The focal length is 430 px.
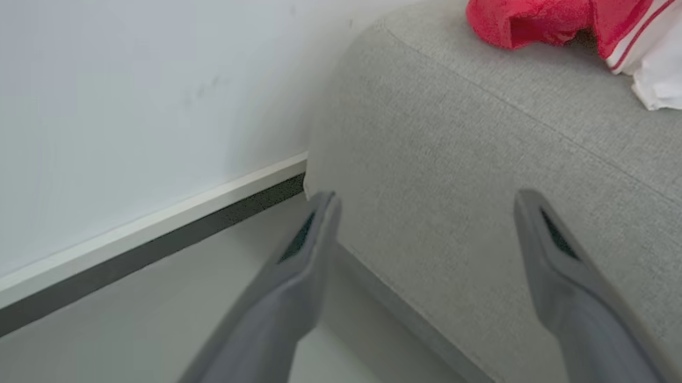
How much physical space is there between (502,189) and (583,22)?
13.9cm

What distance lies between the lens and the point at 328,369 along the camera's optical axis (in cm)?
47.1

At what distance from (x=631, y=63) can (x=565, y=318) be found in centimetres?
30.7

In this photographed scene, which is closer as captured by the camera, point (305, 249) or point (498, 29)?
point (305, 249)

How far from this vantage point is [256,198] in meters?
0.596

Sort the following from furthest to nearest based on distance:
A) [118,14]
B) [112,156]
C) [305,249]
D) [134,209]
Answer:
[134,209]
[112,156]
[118,14]
[305,249]

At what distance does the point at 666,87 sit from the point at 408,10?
8.87 inches

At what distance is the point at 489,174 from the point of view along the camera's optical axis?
0.987 ft

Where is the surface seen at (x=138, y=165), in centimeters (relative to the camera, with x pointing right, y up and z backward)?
(-19.5, 2.6, -45.5)

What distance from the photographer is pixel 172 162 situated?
1.574 ft

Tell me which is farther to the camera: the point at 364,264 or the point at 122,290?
the point at 122,290

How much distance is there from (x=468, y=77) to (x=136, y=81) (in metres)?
0.286

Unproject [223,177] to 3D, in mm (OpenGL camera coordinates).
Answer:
(-138, 18, -546)

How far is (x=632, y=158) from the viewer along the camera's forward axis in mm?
257

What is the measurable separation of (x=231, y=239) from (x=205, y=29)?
0.270m

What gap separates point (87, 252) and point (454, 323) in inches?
14.13

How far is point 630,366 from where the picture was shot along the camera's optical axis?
58 millimetres

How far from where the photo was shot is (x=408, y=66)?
1.122 feet

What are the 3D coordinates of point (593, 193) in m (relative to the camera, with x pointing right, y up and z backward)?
(0.167, -0.002, -0.261)

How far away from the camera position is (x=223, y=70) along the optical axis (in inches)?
17.80

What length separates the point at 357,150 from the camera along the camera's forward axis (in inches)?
15.22

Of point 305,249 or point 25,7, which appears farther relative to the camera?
point 25,7

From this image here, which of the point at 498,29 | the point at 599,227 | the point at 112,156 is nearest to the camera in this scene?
the point at 599,227
